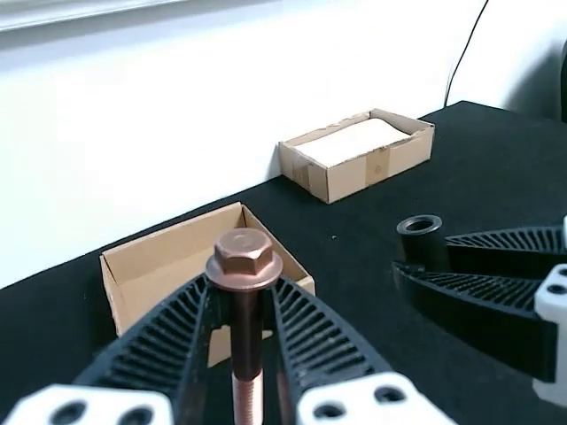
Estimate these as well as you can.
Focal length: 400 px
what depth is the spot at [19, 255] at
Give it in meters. 0.481 metres
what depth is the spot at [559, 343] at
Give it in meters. 0.110 metres
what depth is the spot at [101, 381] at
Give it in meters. 0.079 metres
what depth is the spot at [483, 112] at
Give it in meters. 0.735 metres
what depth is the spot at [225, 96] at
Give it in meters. 0.534 metres
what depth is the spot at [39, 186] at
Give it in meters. 0.464 metres
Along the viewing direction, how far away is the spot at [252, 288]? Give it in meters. 0.113 metres
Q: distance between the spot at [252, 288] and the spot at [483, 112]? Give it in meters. 0.753 metres
